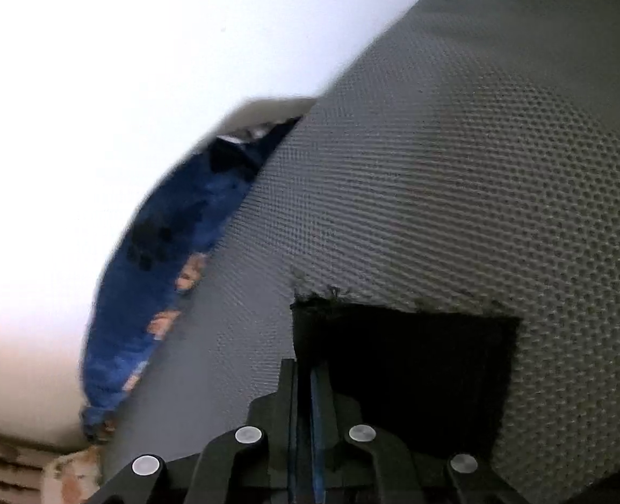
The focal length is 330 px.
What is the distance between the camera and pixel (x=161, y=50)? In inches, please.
The camera is 11.5 in from pixel (x=161, y=50).
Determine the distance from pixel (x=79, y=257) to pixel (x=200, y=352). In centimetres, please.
Roughly 26.6 cm.
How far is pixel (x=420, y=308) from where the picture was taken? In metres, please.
Depth: 0.182 m.
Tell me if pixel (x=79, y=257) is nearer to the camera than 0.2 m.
No
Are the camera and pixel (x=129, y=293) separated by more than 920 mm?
No
